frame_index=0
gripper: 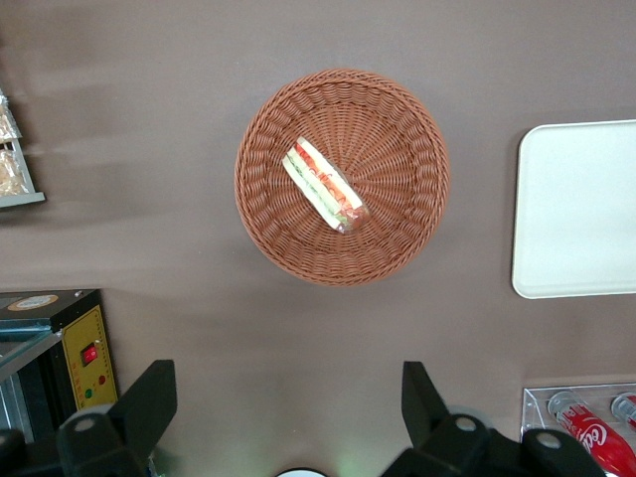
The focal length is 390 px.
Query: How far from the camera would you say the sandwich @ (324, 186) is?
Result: roughly 486 mm
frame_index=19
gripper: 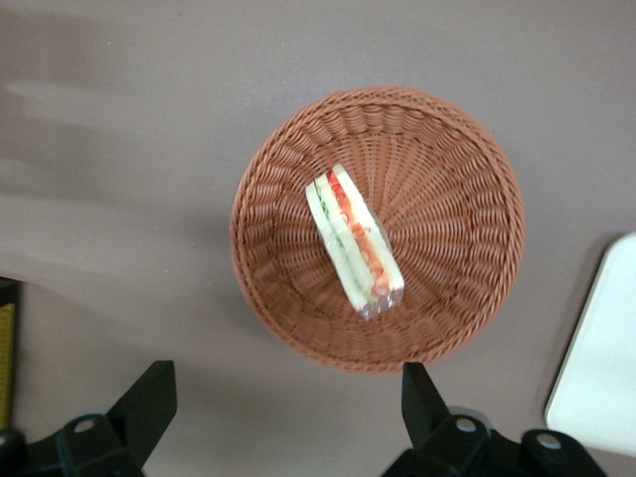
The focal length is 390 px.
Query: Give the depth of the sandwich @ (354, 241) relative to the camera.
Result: roughly 346 mm
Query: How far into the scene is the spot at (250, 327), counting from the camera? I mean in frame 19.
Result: roughly 470 mm
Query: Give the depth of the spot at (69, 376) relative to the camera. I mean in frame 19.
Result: roughly 489 mm
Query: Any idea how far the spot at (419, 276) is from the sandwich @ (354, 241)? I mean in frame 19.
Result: roughly 127 mm
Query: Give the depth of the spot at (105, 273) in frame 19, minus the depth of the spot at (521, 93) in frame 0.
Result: -89 mm
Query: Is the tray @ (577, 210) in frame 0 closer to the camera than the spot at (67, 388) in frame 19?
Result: no
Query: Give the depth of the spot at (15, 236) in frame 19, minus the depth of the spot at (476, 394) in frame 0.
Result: -207 mm
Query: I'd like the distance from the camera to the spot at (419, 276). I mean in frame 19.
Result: roughly 436 mm
